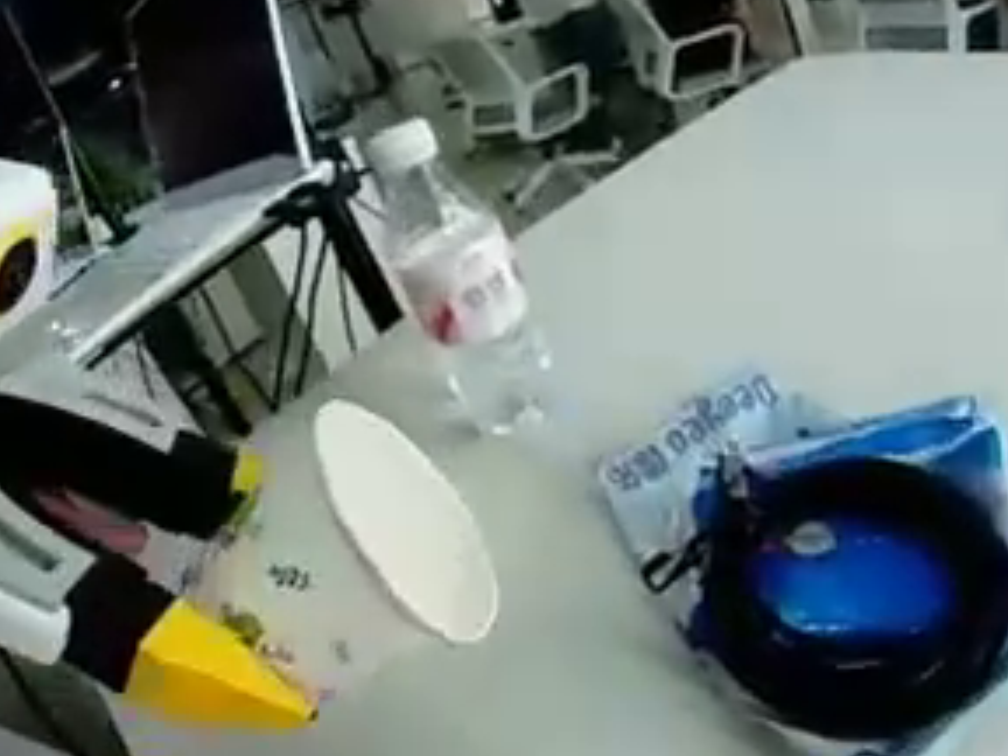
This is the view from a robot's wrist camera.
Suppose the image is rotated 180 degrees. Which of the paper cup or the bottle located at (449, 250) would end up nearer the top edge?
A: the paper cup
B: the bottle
A
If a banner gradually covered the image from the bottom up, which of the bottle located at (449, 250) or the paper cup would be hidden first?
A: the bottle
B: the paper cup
B
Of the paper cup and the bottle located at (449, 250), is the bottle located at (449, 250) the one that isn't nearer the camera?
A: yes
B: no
A
